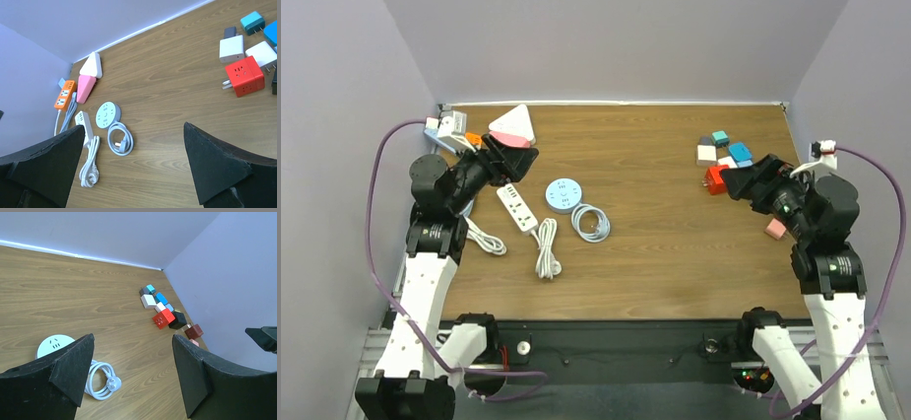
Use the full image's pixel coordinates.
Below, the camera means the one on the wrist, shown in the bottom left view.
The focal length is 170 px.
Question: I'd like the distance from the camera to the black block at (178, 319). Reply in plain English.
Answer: The depth is 72.5 cm.

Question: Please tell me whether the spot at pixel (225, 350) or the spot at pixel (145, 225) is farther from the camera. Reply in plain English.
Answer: The spot at pixel (225, 350) is the farther one.

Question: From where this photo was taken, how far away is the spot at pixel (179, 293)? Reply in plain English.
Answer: 98.7 cm from the camera.

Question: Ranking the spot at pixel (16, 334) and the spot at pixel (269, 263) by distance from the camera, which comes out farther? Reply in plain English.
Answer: It's the spot at pixel (269, 263).

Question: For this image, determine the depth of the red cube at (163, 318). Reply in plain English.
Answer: I'd say 68.4 cm.

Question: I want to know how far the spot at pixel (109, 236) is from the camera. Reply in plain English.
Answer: 63.8 cm from the camera.

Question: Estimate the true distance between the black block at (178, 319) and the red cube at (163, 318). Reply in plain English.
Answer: Close to 7.9 cm.

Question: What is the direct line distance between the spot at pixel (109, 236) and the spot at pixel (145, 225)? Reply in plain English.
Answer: I'd say 14.8 cm.

